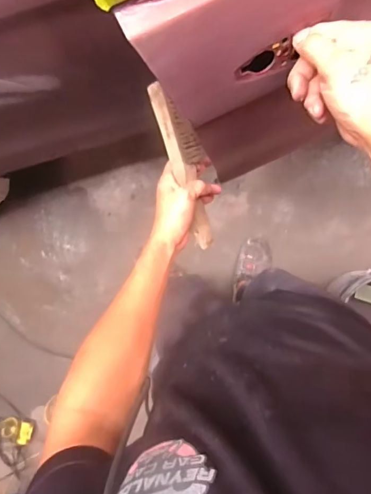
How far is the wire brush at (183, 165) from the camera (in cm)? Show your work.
Opposite edges: (156, 82), (210, 245)
Real size parallel to the image plane: about 24.6 cm
Size in pixels = sqrt((210 - 156)^2 + (245 - 82)^2) = 172 px
Focal length: about 390 px
Depth = focal length * real size / size in pixels = 390 * 24.6 / 172 = 55.8 cm
